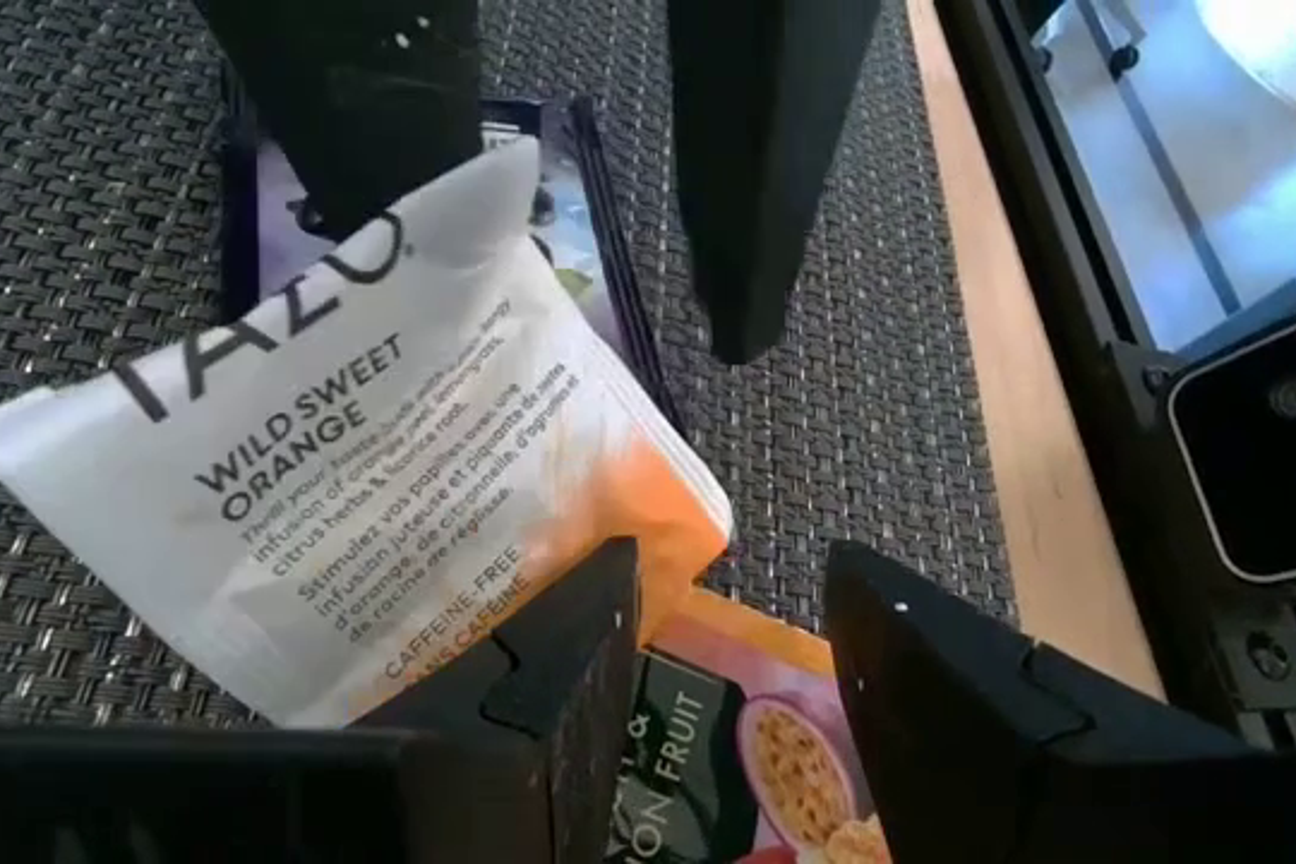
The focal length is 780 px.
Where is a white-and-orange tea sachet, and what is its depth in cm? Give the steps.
Position in the image: (346, 457)
Edge pixels: (137, 611), (620, 358)
Size in the image = √((620 − 137)² + (611 − 358)²) = 545 px
True size ≈ 5.8 cm
Depth = focal length × true size / size in the image = 780 × 5.8 / 545 = 8.3 cm
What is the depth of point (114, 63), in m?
0.107
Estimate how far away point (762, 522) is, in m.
0.111
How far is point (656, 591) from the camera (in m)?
0.101
